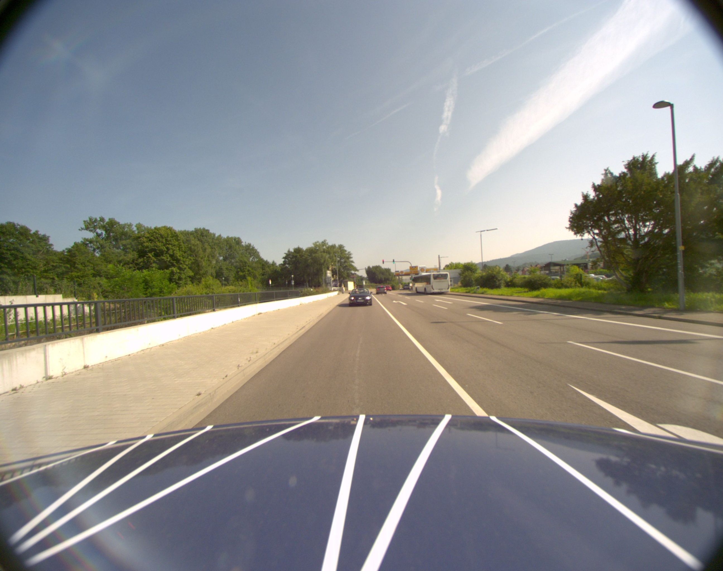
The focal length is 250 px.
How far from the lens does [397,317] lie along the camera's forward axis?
41.5 feet

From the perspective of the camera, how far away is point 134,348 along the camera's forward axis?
6.24m

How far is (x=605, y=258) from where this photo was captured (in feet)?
54.3

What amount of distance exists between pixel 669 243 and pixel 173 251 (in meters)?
77.8

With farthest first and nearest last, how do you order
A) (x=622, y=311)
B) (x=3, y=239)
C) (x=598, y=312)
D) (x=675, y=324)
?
(x=3, y=239)
(x=598, y=312)
(x=622, y=311)
(x=675, y=324)

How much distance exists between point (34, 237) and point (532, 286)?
71029mm

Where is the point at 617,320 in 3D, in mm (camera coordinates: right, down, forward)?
(9735, 1237, 9711)

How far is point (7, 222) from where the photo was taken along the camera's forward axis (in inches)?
1559

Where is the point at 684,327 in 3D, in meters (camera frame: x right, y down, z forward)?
(10.18, 1.24, 8.03)

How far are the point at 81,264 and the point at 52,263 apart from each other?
15.7ft

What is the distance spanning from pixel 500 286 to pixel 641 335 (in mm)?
25337

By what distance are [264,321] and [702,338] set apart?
583 inches

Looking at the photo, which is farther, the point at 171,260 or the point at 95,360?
the point at 171,260

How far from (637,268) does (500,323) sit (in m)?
11.2

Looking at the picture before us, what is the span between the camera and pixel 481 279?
35.2 meters

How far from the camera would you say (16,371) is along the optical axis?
400 centimetres

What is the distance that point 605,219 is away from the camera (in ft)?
51.8

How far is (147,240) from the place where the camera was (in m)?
59.0

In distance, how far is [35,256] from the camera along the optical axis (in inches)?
1560

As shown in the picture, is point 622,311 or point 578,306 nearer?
point 622,311

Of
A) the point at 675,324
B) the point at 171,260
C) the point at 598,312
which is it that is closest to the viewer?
the point at 675,324

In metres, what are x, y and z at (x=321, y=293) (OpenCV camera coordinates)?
(-5.67, 0.67, 34.40)
